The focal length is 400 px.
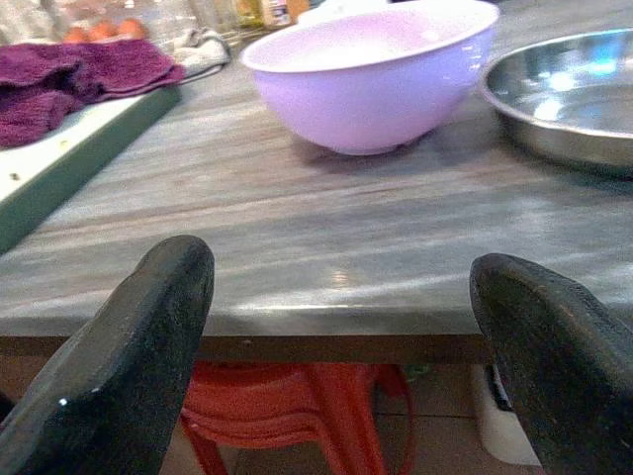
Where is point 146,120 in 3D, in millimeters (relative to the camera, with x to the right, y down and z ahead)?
(-158, -105, 370)

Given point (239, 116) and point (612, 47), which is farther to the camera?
point (239, 116)

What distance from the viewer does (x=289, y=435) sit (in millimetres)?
481

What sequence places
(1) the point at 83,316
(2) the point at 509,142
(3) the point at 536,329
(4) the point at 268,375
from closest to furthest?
(3) the point at 536,329
(1) the point at 83,316
(2) the point at 509,142
(4) the point at 268,375

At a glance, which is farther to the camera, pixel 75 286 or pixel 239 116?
pixel 239 116

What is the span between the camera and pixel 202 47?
506 mm

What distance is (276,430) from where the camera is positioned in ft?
1.574

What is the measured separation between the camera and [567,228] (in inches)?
6.47

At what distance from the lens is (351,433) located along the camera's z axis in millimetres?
522

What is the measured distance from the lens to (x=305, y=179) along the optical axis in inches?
9.31

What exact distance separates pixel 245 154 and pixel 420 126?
124 mm

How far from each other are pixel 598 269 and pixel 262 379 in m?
0.372

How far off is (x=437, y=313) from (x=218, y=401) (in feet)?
1.296

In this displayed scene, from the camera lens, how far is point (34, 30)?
769 millimetres

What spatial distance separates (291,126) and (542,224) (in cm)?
13.6

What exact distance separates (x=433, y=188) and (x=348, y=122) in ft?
0.179

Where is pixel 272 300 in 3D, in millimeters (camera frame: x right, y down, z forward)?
(-19, 27, 166)

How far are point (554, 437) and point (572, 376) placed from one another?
1.3 cm

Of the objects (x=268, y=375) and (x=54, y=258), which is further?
(x=268, y=375)

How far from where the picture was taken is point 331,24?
0.286 meters

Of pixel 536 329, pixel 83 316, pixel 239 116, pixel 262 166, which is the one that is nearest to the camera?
pixel 536 329

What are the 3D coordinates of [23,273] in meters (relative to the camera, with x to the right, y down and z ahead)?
(-0.161, 0.021, 0.218)

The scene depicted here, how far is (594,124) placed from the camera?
0.217 meters
